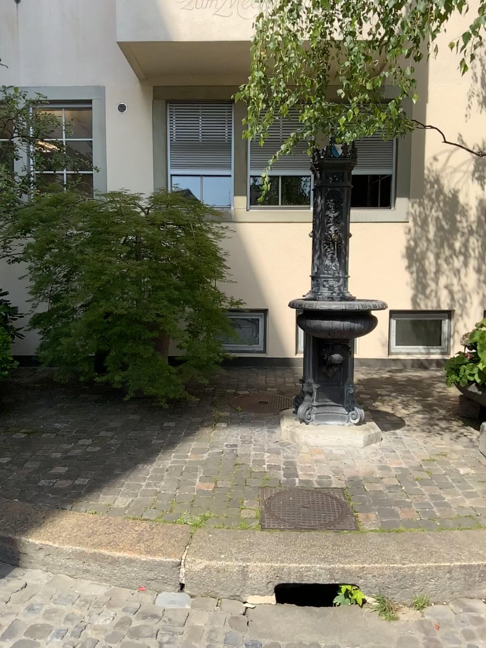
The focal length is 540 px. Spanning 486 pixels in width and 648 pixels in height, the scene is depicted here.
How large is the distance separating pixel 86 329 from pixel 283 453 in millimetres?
1872

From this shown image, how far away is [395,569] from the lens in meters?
2.43

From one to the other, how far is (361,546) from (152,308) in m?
2.52

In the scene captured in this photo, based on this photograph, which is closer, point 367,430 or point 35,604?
point 35,604

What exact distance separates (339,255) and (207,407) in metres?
1.78

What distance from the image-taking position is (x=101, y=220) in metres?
4.36

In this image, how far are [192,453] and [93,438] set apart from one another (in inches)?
30.7

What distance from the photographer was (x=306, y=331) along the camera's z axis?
3592mm

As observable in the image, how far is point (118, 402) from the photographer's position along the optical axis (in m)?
4.85

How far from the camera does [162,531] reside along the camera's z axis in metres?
2.63

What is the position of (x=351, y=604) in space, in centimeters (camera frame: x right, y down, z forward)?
(48, 125, 238)

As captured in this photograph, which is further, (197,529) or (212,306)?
(212,306)

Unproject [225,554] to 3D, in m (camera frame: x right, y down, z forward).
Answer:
(-0.09, 1.06, 2.47)

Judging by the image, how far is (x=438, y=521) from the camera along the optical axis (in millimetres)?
2736

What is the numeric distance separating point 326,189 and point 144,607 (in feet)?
9.42

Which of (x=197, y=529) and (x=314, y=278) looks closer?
(x=197, y=529)

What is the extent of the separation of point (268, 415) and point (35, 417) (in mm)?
1895

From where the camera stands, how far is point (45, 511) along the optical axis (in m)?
2.83

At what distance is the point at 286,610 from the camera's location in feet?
7.62

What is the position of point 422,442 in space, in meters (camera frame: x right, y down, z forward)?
(1.27, 0.86, 3.83)

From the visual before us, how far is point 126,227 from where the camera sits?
4379mm

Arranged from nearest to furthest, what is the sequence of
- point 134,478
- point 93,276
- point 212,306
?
point 134,478, point 93,276, point 212,306

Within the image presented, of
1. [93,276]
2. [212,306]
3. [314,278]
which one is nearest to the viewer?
[314,278]
